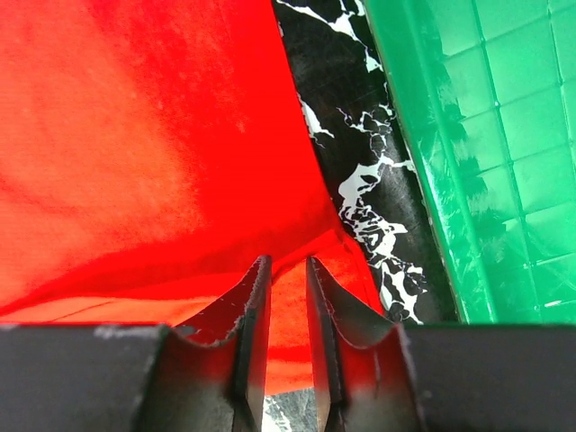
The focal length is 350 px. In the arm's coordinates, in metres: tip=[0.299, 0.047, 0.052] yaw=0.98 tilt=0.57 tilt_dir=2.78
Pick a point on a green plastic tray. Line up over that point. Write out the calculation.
Green plastic tray: pixel (481, 71)
Where the gripper would land: (299, 231)
Gap right in the picture ≈ 0.079 m
Gap up in the picture ≈ 0.078 m
Picture right, in the arm's axes = (cos(yaw), sin(yaw)) = (cos(0.98), sin(0.98)) = (0.557, 0.830)
Picture up, in the arm's axes = (-sin(yaw), cos(yaw)) = (-0.830, 0.557)
Move = gap right * picture right + gap up * picture up = 0.079 * (0.557, 0.830) + 0.078 * (-0.830, 0.557) = (-0.021, 0.109) m
Goal = tip + move = (0.299, 0.047) + (-0.021, 0.109) = (0.278, 0.156) m
Length of the move = sqrt((-0.021)^2 + 0.109^2) = 0.111 m
Lined up to begin with (within 0.02 m)? 0.111 >= 0.02, so no
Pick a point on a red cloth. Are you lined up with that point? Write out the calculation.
Red cloth: pixel (158, 166)
Where the gripper would land: (299, 231)
Gap right in the picture ≈ -0.075 m
Gap up in the picture ≈ 0.034 m
Picture right, in the arm's axes = (cos(yaw), sin(yaw)) = (cos(0.98), sin(0.98)) = (0.557, 0.830)
Picture up, in the arm's axes = (-sin(yaw), cos(yaw)) = (-0.830, 0.557)
Move = gap right * picture right + gap up * picture up = -0.075 * (0.557, 0.830) + 0.034 * (-0.830, 0.557) = (-0.070, -0.043) m
Goal = tip + move = (0.299, 0.047) + (-0.070, -0.043) = (0.229, 0.004) m
Length of the move = sqrt((-0.070)^2 + (-0.043)^2) = 0.082 m
Lined up (within 0.02 m)? 0.082 >= 0.02, so no
